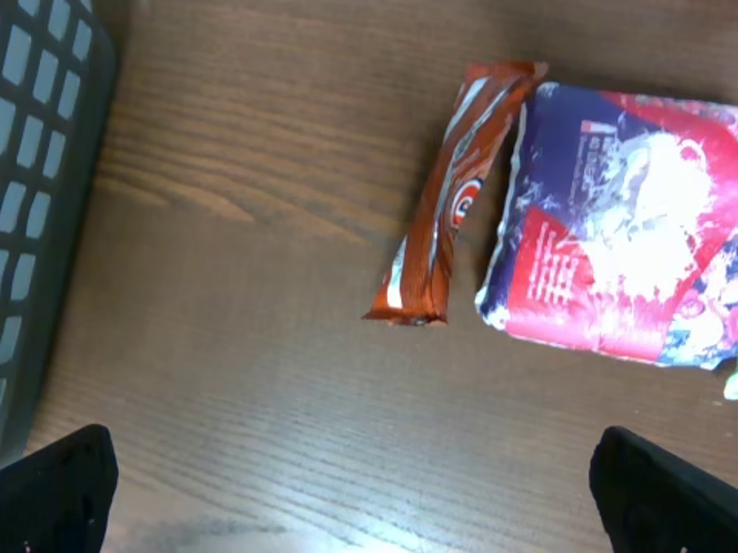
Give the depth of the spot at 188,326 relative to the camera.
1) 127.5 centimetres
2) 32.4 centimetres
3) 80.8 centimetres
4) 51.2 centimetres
2)

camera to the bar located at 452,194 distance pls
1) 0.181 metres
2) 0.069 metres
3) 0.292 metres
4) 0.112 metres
3)

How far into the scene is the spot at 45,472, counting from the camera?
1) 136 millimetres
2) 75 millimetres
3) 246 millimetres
2)

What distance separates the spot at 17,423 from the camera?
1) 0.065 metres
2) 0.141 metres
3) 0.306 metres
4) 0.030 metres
3)

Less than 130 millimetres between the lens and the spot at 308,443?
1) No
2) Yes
1)

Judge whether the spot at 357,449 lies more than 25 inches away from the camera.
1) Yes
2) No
2)

